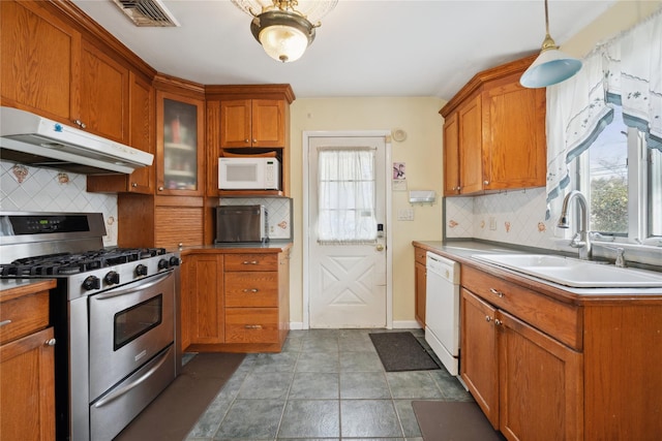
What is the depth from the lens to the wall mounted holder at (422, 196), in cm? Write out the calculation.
Edges: (409, 196), (435, 196)
Real size across the line of sight: about 28.1 cm
Size in the image = 435 - 409 = 26 px
Focal length: about 290 px
Depth = focal length * real size / size in the image = 290 * 28.1 / 26 = 313.4 cm
